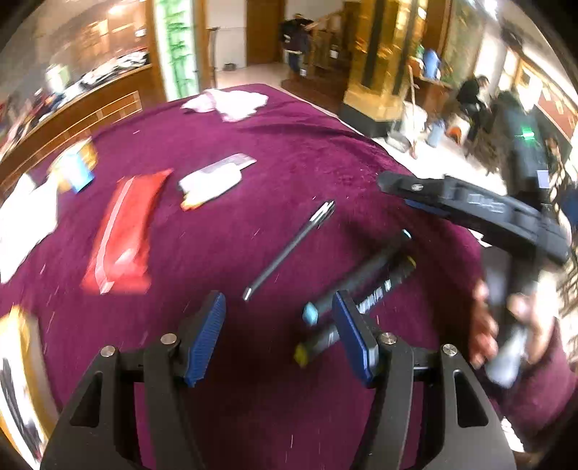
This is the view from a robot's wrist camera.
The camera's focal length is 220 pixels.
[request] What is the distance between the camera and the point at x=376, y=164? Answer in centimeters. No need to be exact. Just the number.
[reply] 31
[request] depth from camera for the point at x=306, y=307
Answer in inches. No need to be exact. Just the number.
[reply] 7
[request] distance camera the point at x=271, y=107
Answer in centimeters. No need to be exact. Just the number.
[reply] 42
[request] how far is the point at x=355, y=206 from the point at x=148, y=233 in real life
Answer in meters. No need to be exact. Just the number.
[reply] 0.25
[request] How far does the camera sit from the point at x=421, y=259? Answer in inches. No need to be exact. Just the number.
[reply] 8
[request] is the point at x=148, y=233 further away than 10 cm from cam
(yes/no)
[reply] Yes
